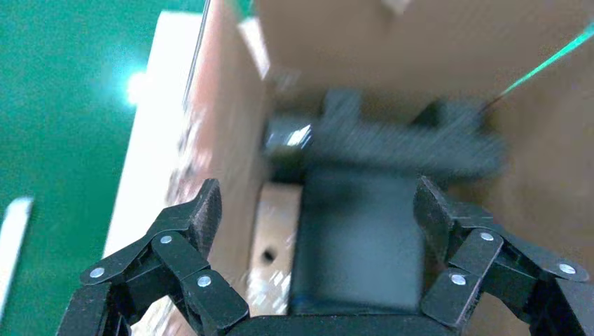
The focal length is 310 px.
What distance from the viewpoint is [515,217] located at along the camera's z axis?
0.286 m

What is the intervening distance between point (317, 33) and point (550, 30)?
184mm

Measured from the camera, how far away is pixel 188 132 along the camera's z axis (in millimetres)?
206

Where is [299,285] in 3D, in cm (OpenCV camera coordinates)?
(0.2, 15.0, 39.8)

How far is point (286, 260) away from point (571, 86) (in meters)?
0.330

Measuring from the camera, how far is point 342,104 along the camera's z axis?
337 millimetres

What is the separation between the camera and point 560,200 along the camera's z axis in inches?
9.63

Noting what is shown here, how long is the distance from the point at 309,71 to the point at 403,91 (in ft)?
0.353

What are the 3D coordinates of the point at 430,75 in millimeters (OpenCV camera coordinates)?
(134, -98, 306)

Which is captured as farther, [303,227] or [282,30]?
[303,227]

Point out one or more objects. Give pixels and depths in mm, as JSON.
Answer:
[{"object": "box", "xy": [274, 245], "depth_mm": 384}, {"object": "carton", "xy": [419, 42], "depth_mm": 265}]

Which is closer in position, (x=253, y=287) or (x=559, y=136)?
(x=559, y=136)

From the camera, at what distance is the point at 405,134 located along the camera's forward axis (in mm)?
333

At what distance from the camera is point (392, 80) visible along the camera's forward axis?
0.318 metres

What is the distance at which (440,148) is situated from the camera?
32.9cm

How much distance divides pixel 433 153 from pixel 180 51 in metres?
0.356

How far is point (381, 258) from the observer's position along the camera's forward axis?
0.406 meters
